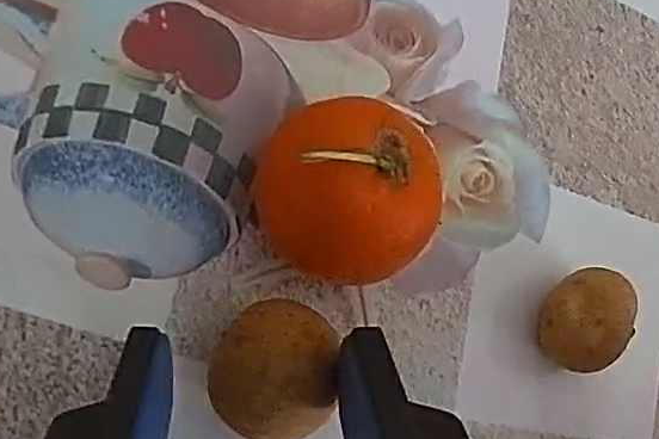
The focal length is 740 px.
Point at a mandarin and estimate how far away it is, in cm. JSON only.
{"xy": [346, 187], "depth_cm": 12.7}
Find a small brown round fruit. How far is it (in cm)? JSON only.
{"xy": [273, 372], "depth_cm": 12.1}
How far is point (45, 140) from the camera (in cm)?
14.3
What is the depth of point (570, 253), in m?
0.170
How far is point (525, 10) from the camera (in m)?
0.184
